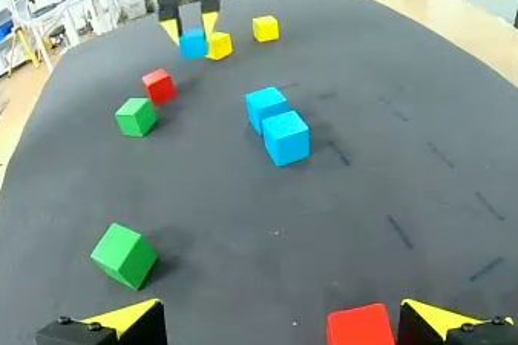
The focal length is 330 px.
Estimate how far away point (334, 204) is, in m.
0.239
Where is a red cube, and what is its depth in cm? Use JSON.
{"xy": [360, 333], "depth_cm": 14.7}
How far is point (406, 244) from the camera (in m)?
0.212
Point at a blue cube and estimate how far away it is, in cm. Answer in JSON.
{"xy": [285, 132], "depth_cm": 25.1}
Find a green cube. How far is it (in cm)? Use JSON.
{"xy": [121, 252], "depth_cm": 18.6}
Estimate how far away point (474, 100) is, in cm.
32.4
